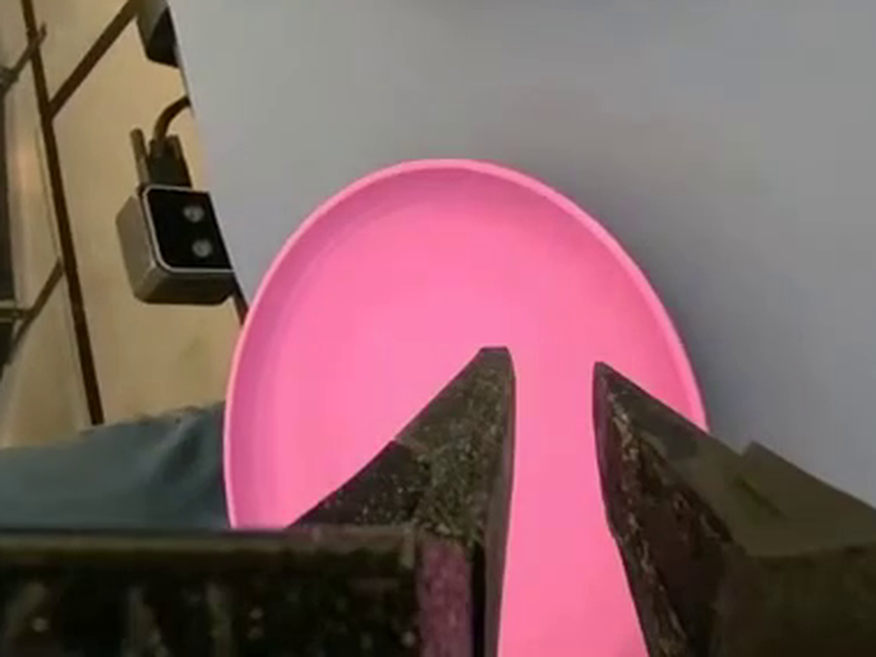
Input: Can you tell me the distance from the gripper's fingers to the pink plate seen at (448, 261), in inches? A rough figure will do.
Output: The gap is 6 in.
